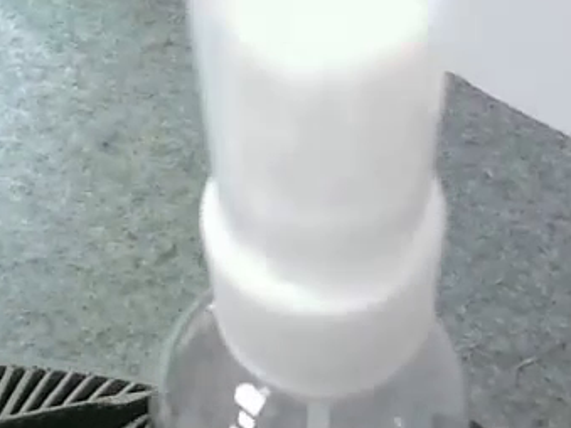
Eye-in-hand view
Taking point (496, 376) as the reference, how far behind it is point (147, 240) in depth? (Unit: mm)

58

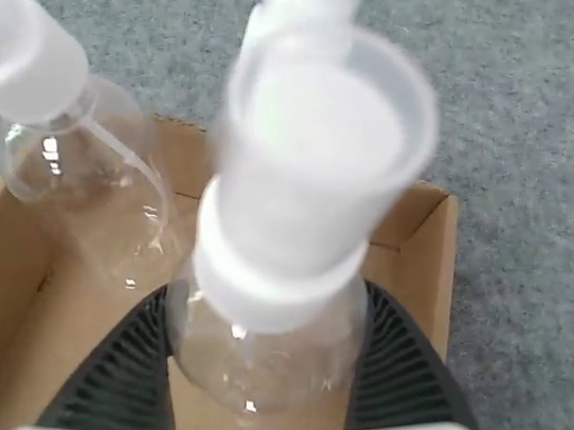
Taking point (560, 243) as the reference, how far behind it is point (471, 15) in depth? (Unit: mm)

76

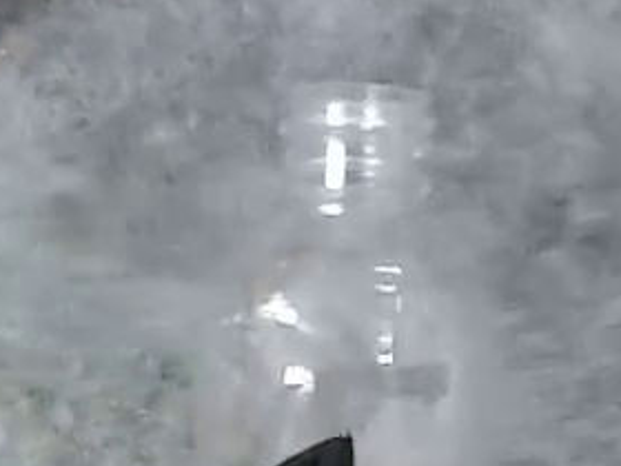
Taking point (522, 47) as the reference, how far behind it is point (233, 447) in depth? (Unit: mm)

23

